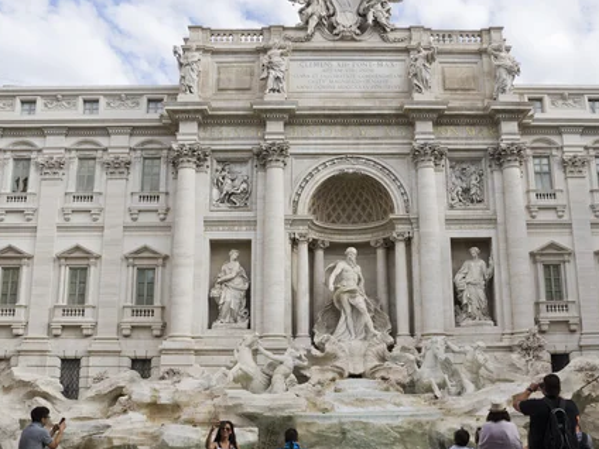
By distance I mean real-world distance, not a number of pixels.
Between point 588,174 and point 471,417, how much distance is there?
14.6 metres

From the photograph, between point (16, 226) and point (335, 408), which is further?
point (16, 226)

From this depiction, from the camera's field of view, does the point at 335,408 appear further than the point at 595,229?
No

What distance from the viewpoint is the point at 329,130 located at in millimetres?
26223

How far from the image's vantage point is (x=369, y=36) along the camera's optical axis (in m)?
27.3

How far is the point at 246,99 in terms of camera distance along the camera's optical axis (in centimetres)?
2693

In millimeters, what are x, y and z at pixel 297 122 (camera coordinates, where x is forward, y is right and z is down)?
(26298, -70, -4246)

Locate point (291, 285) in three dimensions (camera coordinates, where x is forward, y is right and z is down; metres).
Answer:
(25.17, -0.29, 2.44)

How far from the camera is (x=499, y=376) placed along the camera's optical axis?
799 inches

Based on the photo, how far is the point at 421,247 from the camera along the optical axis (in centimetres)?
2454

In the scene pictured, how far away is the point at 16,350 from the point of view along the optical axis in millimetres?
25299

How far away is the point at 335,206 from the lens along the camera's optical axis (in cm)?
2725

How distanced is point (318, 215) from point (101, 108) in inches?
409

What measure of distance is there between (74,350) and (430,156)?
1600 cm

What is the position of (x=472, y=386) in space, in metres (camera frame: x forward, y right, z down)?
(19.31, 5.40, 5.05)

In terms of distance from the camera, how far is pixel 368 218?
27.1 meters

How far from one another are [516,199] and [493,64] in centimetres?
606

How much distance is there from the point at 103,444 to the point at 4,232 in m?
13.4

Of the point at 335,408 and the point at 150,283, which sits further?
the point at 150,283

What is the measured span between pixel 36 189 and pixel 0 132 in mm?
2999

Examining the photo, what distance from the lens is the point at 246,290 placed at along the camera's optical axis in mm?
25302
